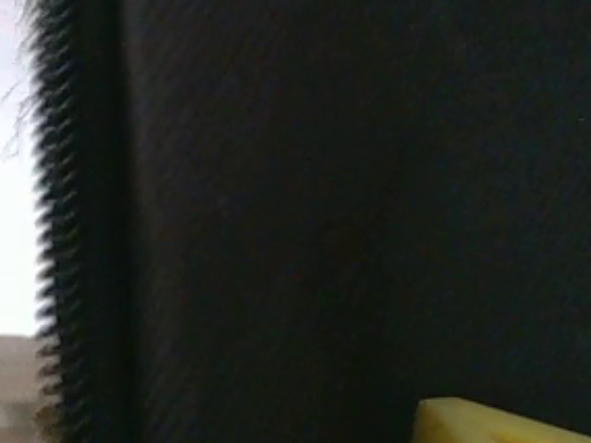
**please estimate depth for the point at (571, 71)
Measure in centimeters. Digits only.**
10.1

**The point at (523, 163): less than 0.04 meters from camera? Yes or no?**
no

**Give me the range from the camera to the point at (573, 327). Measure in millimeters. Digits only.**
106

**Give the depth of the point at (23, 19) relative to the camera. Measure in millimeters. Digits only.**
380

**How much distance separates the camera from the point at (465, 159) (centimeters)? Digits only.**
10.1

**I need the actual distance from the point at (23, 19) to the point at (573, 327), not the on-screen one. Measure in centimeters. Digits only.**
33.8

